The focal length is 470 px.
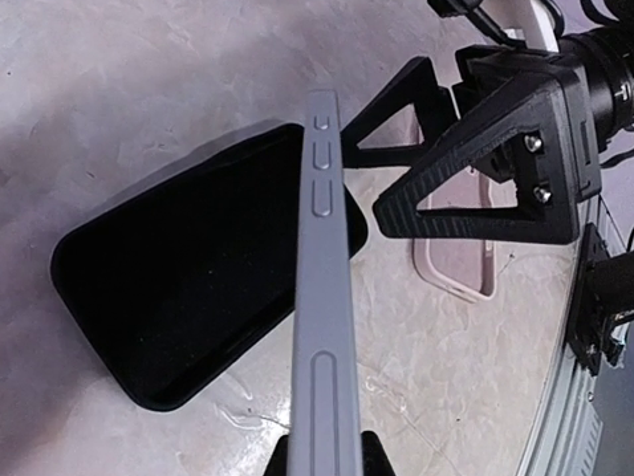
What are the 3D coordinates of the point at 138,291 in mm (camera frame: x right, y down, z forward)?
(-69, 21, 172)

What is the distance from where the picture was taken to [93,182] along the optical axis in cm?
17.6

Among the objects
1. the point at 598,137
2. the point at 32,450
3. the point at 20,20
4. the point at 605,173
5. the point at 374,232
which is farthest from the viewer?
the point at 605,173

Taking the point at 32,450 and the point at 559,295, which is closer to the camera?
the point at 32,450

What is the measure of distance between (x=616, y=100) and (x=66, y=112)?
0.250 metres

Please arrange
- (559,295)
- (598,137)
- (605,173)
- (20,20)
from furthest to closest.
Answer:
(605,173) → (559,295) → (598,137) → (20,20)

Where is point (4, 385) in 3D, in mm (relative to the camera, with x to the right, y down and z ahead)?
(-109, 52, 133)

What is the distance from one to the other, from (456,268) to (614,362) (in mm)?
318

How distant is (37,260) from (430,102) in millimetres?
212

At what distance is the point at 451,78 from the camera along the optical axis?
1.319ft

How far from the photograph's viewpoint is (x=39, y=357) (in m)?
0.144

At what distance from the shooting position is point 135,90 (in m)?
0.201

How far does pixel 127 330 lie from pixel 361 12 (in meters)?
0.300

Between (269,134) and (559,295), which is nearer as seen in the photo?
(269,134)

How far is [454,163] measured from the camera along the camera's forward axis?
0.159 meters

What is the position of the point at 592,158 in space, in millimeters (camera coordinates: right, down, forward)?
(105, -29, 155)

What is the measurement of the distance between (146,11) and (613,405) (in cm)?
56.4

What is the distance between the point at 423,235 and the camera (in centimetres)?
17.2

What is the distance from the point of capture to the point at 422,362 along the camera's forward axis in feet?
0.865

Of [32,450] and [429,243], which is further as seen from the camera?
[429,243]

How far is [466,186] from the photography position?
1.129 ft

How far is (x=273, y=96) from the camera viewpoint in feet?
0.836

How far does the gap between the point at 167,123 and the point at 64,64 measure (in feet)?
0.188
